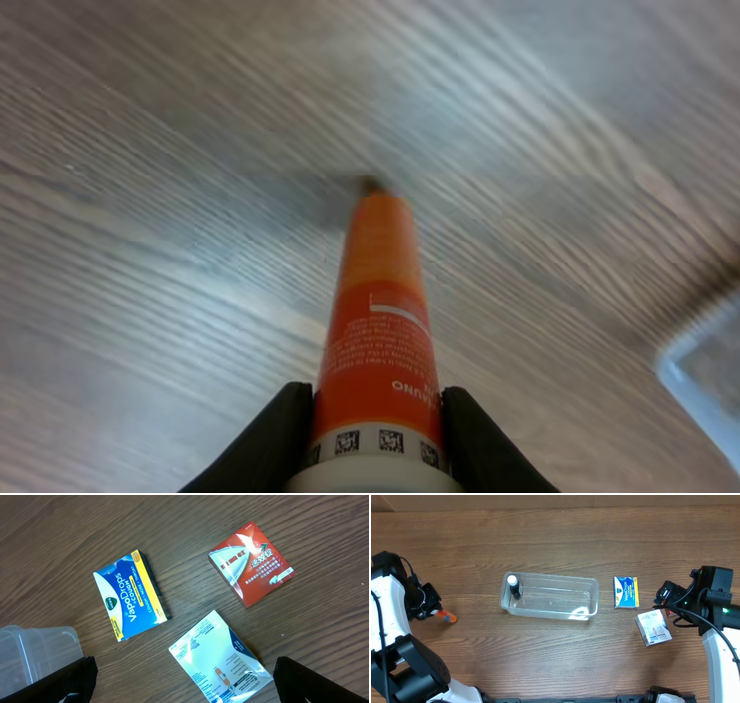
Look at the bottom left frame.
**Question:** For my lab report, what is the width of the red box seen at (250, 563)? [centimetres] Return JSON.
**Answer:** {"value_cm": 7.2}

